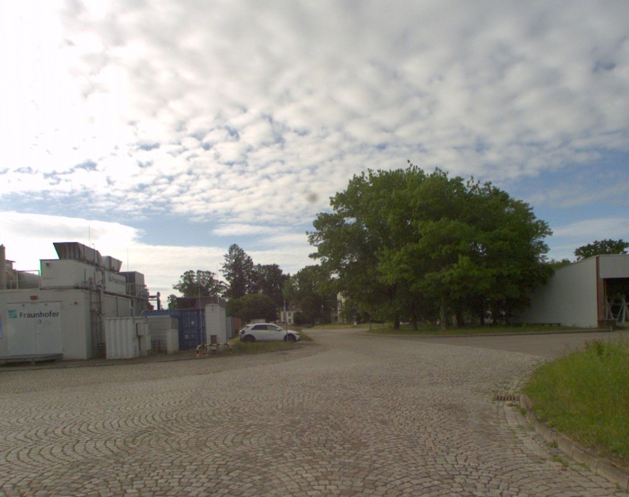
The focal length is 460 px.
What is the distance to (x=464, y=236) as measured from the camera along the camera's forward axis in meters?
36.4

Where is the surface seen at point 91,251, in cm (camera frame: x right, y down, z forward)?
(-1258, 22, 2609)

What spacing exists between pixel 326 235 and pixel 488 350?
2740 centimetres

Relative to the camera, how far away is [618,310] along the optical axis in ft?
131

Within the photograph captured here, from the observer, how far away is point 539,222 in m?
39.3

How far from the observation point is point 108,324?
880 inches

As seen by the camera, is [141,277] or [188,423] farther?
[141,277]

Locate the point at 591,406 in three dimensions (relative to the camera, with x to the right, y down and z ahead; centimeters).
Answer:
(398, 224, 644)

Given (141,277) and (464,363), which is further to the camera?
(141,277)

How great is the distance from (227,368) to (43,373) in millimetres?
7545

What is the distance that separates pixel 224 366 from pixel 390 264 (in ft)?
74.0

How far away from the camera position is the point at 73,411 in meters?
8.14

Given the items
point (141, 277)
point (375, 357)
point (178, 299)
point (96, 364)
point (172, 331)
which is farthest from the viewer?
point (141, 277)

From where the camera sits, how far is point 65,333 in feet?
72.7

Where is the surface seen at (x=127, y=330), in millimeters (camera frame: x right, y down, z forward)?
(-9359, 4038, 22412)

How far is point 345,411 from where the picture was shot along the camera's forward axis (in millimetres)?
7801

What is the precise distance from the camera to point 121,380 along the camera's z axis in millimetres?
15087

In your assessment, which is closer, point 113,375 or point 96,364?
point 113,375

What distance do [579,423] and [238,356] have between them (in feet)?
63.9

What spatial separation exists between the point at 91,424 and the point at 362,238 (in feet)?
129

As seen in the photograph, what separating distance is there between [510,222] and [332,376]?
1316 inches

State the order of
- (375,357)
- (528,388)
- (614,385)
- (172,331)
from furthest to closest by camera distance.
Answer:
1. (172,331)
2. (375,357)
3. (528,388)
4. (614,385)

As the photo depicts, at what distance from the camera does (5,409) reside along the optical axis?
8.56 m
